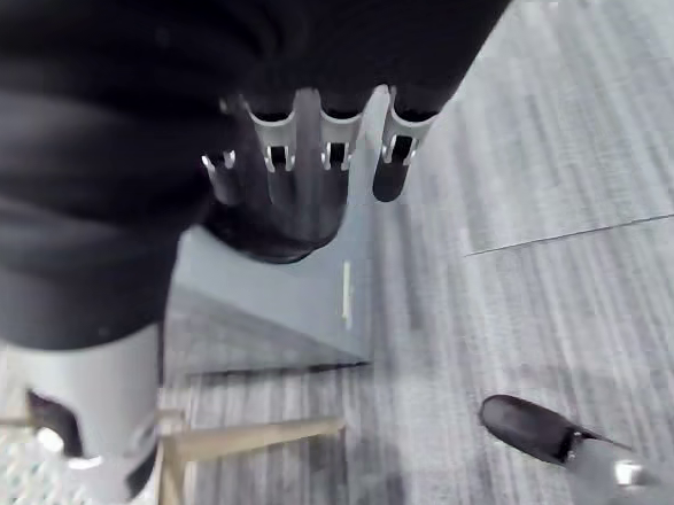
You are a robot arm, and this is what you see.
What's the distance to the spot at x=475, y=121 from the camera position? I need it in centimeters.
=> 79.8
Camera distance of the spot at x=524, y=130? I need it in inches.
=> 29.6
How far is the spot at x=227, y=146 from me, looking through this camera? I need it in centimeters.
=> 7.2
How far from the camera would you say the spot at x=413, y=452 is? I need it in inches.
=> 22.7
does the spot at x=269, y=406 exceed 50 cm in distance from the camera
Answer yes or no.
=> yes
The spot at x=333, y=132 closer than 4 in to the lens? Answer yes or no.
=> no
